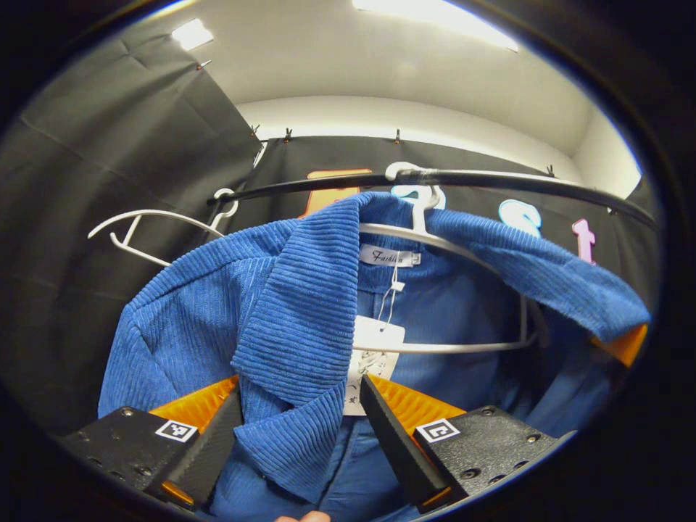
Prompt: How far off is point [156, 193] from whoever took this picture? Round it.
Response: About 49 cm.

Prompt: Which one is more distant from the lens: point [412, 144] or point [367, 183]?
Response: Point [412, 144].

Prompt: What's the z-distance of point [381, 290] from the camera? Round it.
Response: About 19 cm.

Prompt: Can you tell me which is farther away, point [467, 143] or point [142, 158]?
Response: Point [467, 143].

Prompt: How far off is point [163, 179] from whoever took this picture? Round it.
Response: About 50 cm.

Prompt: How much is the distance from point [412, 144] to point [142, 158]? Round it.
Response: About 100 cm.

